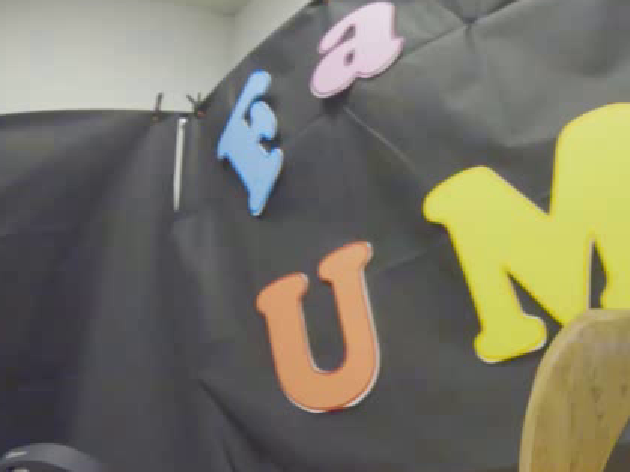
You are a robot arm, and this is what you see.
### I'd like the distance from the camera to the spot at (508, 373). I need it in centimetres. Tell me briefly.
Looks like 60.0cm.

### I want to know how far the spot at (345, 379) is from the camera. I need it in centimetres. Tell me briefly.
About 81.1cm.

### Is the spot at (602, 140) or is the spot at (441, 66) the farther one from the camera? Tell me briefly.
Looks like the spot at (441, 66).

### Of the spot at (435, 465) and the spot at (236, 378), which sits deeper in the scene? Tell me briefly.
Farther: the spot at (236, 378)

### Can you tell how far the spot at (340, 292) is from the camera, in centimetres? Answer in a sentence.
The spot at (340, 292) sits about 83.3cm away.

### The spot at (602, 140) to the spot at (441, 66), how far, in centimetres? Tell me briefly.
Best guess: 30.9cm.

